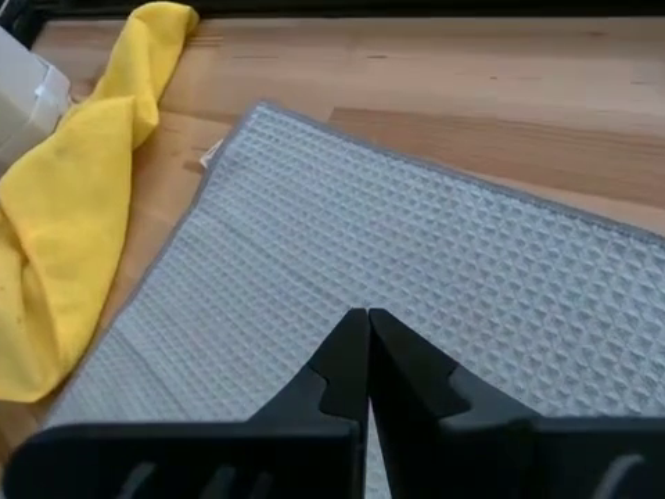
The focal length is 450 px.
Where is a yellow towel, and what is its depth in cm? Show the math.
Position in the image: (57, 222)
Edges: (1, 398), (120, 33)
Apparent span = √((120 − 1)² + (398 − 33)²) = 384 px
True span ≈ 31.9 cm
Depth = focal length × true span ÷ apparent span = 450 × 31.9 ÷ 384 = 37.4 cm
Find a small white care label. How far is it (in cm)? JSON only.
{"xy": [211, 153], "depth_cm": 34.9}
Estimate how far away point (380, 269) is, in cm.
24.8
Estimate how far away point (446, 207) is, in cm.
24.2
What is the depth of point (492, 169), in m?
0.236
